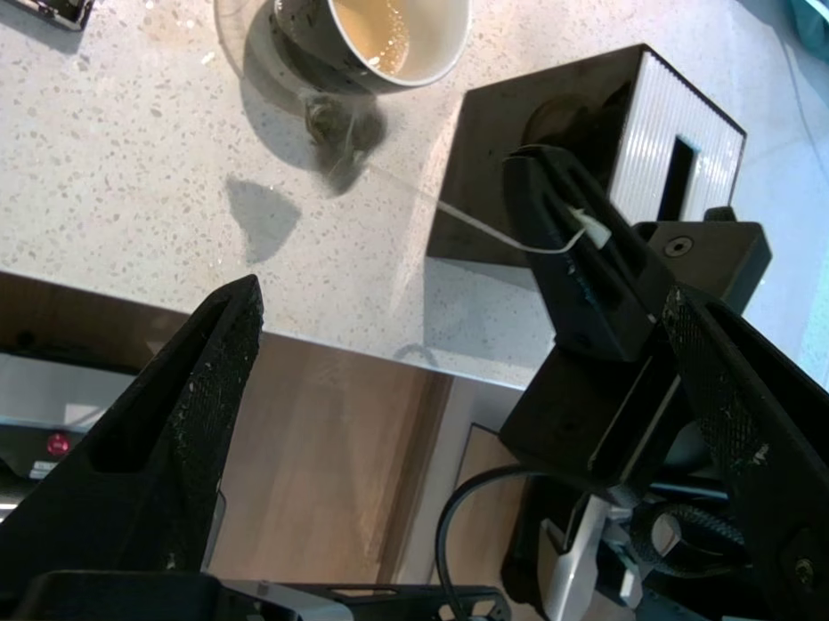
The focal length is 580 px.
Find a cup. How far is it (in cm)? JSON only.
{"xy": [363, 65], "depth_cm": 28.6}
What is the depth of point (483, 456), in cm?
153.1
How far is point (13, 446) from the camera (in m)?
0.854
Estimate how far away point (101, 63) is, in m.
0.306
